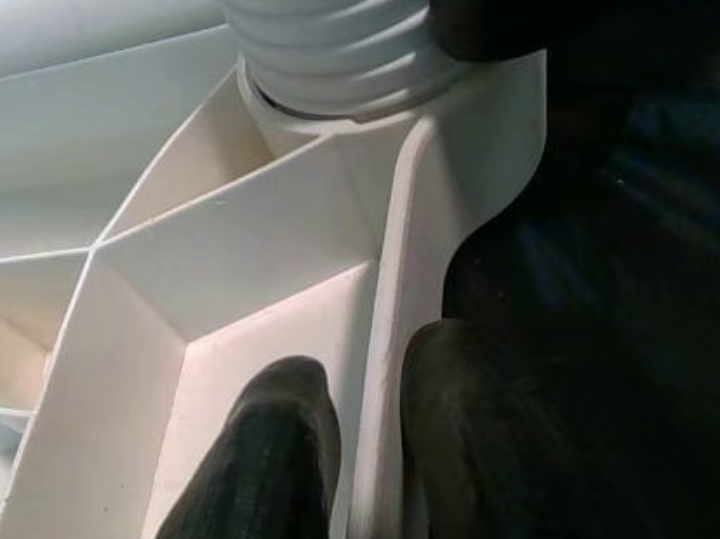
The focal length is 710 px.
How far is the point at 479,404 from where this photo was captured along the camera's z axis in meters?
0.072

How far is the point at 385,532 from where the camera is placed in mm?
78

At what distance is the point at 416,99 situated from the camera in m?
0.109

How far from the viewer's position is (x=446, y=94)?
11.0cm

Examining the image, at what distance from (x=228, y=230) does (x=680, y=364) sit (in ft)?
0.256

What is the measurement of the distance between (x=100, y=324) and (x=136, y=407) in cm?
1.8

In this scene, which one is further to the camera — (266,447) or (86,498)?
(86,498)

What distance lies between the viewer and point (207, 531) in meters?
0.062

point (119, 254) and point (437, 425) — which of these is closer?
point (437, 425)

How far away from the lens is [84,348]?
0.402 feet

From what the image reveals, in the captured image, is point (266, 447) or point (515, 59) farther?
point (515, 59)

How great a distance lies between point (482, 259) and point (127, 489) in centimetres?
7.9

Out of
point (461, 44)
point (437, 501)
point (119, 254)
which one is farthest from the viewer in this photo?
point (119, 254)

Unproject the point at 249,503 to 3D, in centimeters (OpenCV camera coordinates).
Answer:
(-1.0, 2.2, 6.4)

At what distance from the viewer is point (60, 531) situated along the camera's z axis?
0.349 ft

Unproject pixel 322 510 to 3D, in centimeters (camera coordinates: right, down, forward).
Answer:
(-0.4, 2.6, 7.5)

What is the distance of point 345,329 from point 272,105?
4.4 centimetres

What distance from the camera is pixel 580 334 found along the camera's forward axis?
118 mm

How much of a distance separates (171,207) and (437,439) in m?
0.086

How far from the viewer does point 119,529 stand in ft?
0.392

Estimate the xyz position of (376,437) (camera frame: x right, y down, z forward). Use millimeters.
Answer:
(2, 19, 82)

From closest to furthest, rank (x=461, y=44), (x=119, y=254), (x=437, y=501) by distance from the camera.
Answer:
(x=437, y=501), (x=461, y=44), (x=119, y=254)
